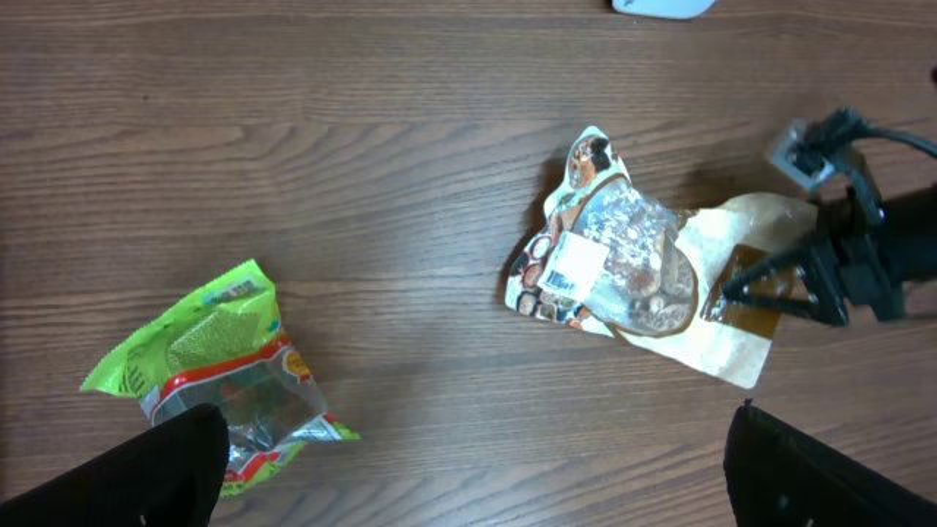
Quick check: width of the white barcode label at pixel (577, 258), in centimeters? around 3.8 centimetres
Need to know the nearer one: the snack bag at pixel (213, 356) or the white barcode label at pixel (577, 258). the snack bag
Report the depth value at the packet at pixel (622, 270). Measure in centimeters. around 36.5 centimetres
